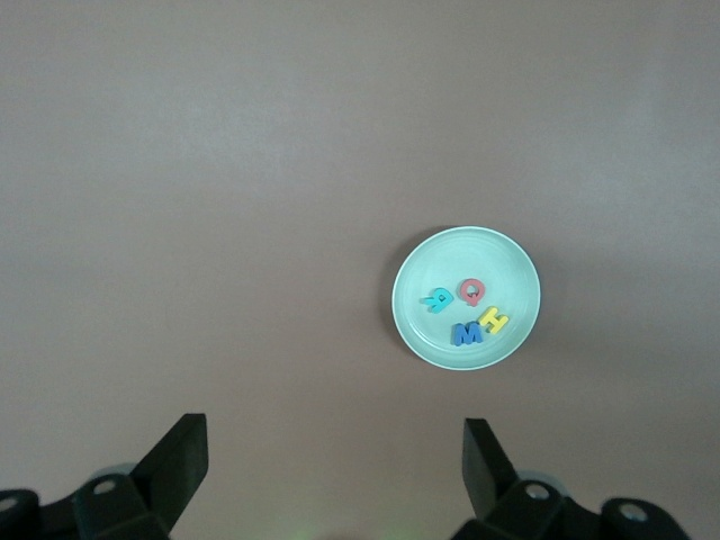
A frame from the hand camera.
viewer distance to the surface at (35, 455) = 26.0in
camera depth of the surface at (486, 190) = 22.8in
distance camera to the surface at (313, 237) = 23.4in
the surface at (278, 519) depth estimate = 26.9in
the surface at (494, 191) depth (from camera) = 22.9in
